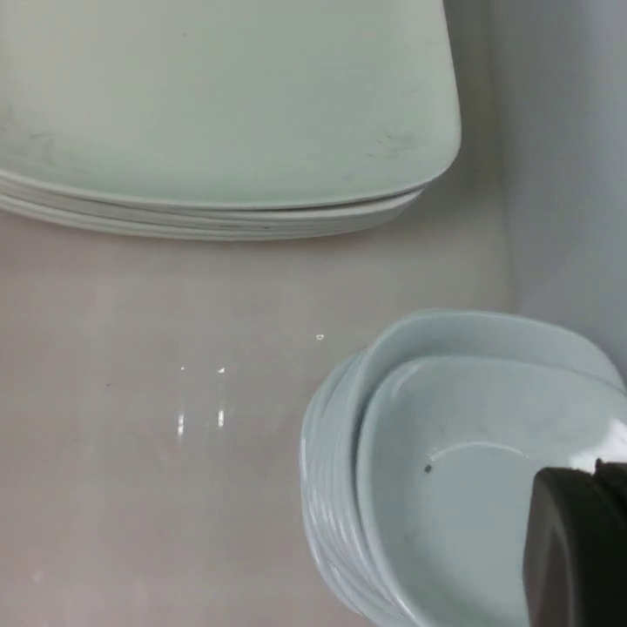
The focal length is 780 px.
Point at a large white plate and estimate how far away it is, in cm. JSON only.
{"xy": [279, 105], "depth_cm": 36.7}
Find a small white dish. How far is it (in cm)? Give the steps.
Location: (476, 419)
Edges: (381, 574), (584, 376)
Apparent size = sqrt((584 - 381)^2 + (574 - 376)^2) = 284 px
True size ≈ 11.4 cm
Depth = focal length * true size / apparent size = 780 * 11.4 / 284 = 31.3 cm
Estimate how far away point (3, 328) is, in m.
0.355
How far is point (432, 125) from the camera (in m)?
0.361
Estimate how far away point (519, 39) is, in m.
0.431
